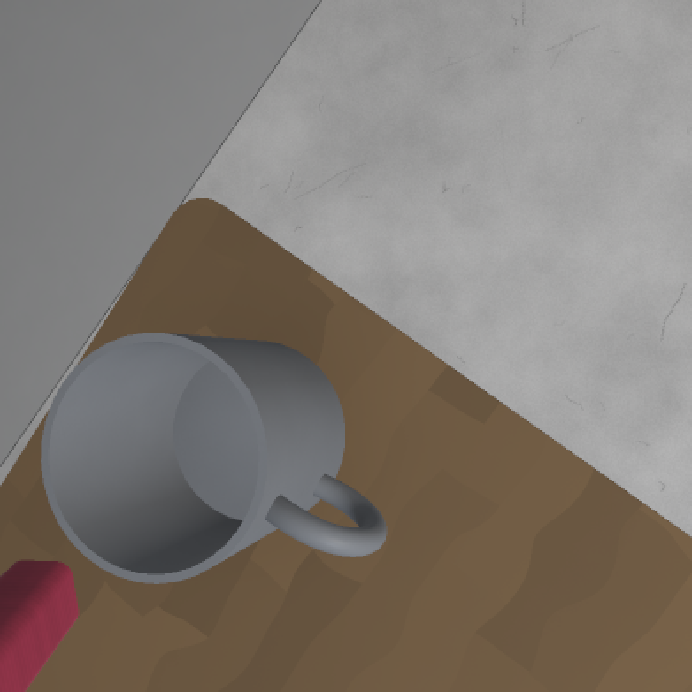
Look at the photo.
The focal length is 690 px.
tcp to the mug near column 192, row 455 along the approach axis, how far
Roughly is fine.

The mug near column 192, row 455 is 20 centimeters ahead.

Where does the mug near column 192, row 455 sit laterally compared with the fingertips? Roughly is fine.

Something like 11 centimeters to the left.

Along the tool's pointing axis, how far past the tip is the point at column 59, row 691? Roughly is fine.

About 18 centimeters along the axis.

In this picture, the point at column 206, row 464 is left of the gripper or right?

I'm going with left.

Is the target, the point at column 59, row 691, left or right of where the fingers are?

Looks like left.

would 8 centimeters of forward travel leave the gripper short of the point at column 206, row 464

Yes

